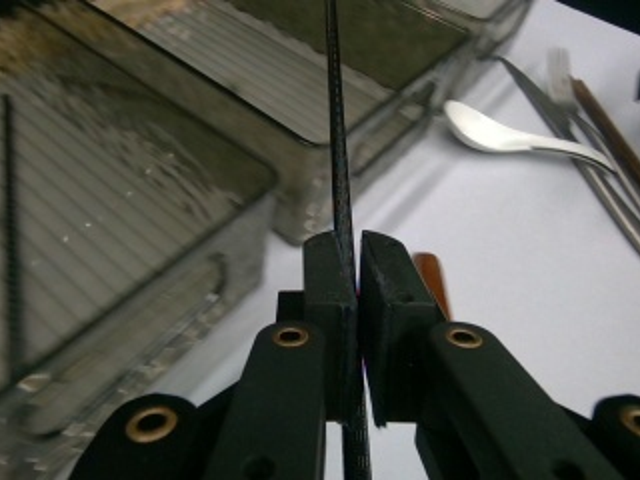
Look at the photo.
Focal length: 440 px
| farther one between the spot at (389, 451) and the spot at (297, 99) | the spot at (297, 99) |
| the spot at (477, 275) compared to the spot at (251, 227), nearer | the spot at (251, 227) |
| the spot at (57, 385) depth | 12.8 centimetres |
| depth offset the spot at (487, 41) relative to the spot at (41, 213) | 7.9 centimetres |
